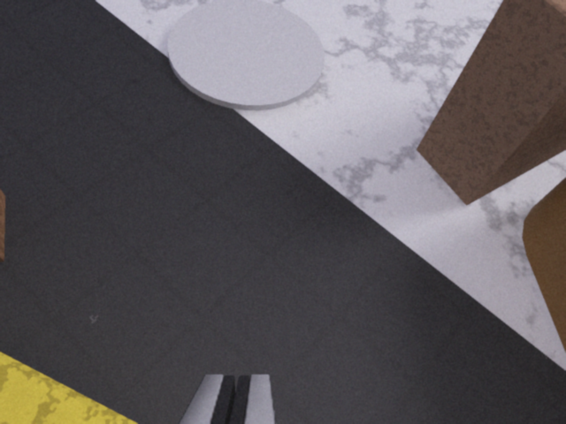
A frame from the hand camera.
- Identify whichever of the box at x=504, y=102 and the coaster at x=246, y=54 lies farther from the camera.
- Farther: the coaster
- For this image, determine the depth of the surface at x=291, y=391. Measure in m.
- The depth is 0.175m.
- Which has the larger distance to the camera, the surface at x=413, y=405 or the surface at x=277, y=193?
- My answer is the surface at x=277, y=193.
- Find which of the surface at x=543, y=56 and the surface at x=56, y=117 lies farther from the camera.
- Probably the surface at x=56, y=117.
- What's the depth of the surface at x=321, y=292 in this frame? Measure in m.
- Depth: 0.197m.
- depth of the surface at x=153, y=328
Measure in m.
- The depth is 0.180m.
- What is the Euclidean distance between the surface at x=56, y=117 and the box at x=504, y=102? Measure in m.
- The distance is about 0.201m.
